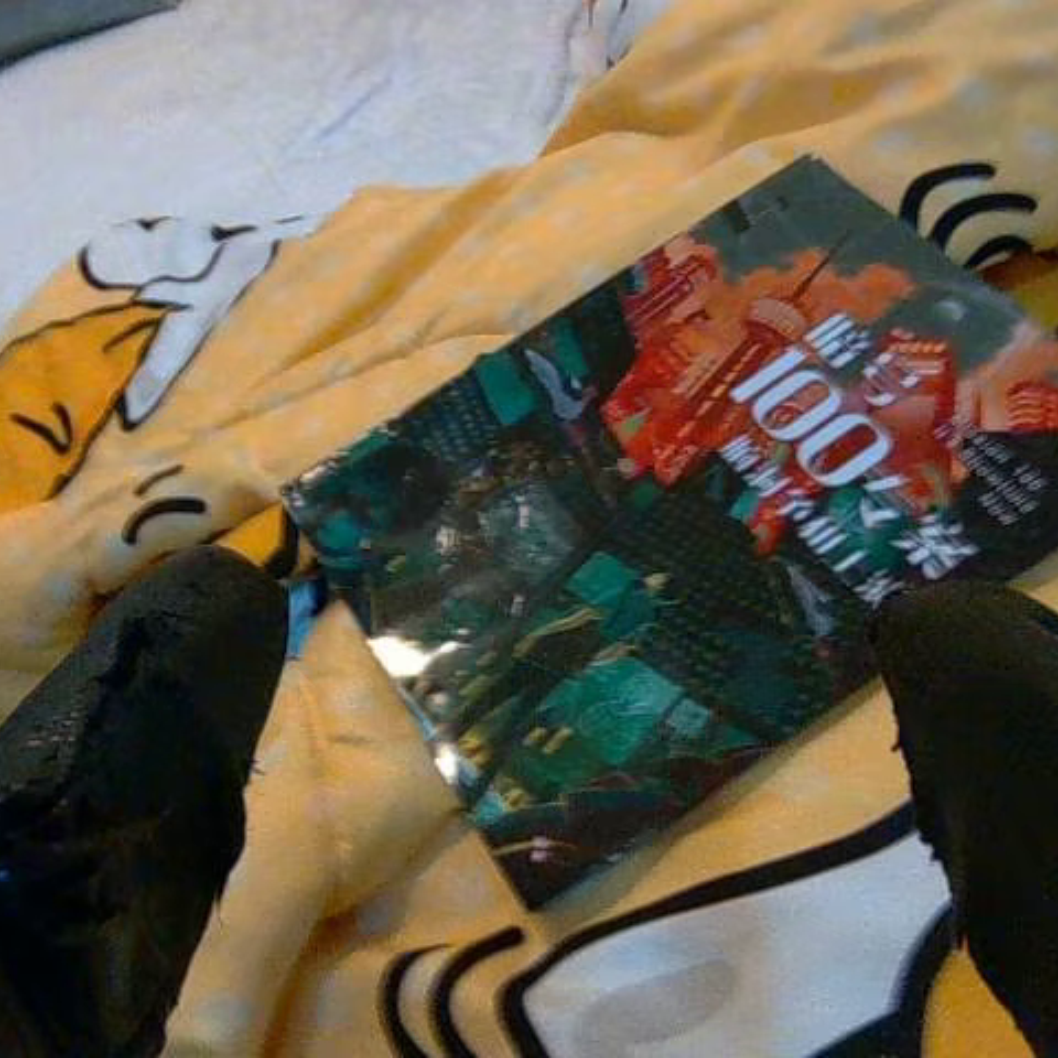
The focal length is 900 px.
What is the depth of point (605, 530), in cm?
24.3
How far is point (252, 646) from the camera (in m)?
0.092
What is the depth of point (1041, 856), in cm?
7.3
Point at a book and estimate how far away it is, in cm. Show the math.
Location: (616, 552)
Edge pixels: (408, 701), (1012, 304)
Size in the image = sqrt((1012 - 408)^2 + (701 - 304)^2) = 723 px
Real size ≈ 20.1 cm
Distance from the camera = focal length * real size / size in the image = 900 * 20.1 / 723 = 25.0 cm
